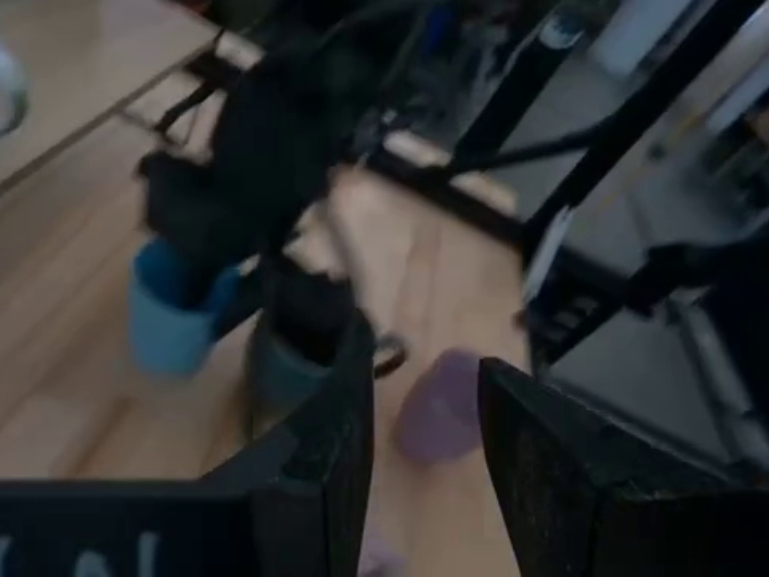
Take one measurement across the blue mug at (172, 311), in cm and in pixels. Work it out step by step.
Real size: about 6.4 cm
Endpoints: (130, 296), (213, 327)
Size in the image = sqrt((213 - 130)^2 + (327 - 296)^2) = 89 px
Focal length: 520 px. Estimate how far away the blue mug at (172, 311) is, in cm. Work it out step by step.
Distance from the camera = focal length * real size / size in the image = 520 * 6.4 / 89 = 37.4 cm
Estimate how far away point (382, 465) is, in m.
0.49
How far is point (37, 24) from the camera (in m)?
0.43
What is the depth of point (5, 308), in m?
0.42
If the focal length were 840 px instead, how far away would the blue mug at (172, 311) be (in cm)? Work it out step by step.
Distance from the camera = focal length * real size / size in the image = 840 * 6.4 / 89 = 60.4 cm
